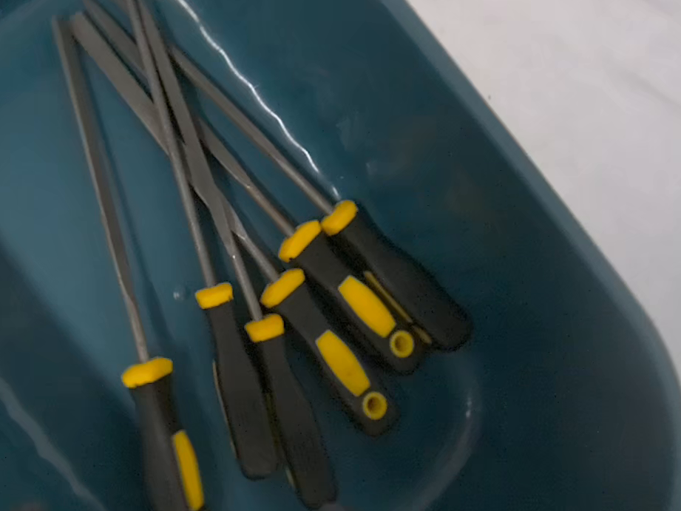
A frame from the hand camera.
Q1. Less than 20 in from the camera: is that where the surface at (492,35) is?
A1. yes

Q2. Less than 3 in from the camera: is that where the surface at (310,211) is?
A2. no

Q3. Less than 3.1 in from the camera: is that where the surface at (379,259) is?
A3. no

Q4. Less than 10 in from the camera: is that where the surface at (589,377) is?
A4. yes

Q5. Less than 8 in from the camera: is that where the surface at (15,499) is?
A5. yes

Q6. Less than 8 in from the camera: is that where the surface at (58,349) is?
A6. yes

